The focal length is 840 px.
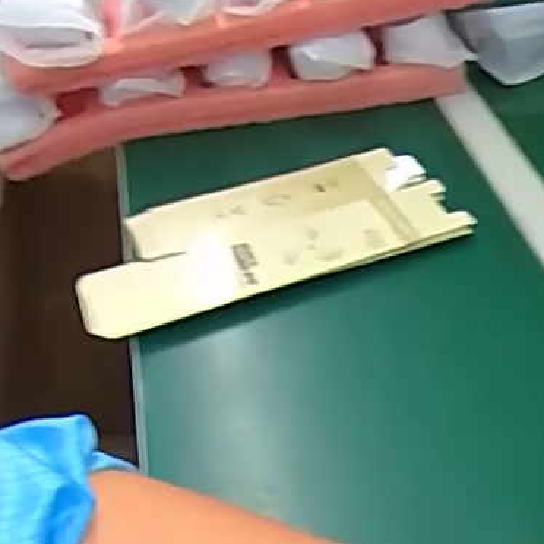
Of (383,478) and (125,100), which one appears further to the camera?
(125,100)

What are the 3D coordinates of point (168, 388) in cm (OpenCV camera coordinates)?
(-7.0, 7.9, 58.6)

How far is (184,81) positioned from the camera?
0.738 metres

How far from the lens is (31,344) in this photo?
134.4cm

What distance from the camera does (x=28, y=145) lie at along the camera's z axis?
28.52 inches

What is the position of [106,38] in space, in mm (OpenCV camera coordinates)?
(-134, -189, 686)

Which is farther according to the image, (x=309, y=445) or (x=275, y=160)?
(x=275, y=160)

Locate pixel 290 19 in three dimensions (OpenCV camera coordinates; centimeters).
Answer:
(1.5, -21.2, 69.7)

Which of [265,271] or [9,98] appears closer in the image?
[265,271]

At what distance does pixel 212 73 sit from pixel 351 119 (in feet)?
0.435

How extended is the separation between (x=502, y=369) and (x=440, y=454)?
0.253 feet

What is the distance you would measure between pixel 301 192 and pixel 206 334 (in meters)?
0.145

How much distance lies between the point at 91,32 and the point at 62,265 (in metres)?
0.666

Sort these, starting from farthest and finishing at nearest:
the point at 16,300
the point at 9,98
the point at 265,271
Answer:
the point at 16,300 > the point at 9,98 > the point at 265,271

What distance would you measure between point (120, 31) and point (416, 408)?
14.94 inches

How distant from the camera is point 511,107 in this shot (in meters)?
0.841

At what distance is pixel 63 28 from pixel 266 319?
0.926 ft

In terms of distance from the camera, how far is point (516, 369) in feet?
1.888

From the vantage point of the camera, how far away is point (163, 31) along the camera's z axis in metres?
0.683

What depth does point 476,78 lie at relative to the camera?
0.798 metres

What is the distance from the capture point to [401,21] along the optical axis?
0.735 m

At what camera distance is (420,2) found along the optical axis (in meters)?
0.720

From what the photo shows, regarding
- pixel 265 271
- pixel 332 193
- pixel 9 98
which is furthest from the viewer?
pixel 9 98
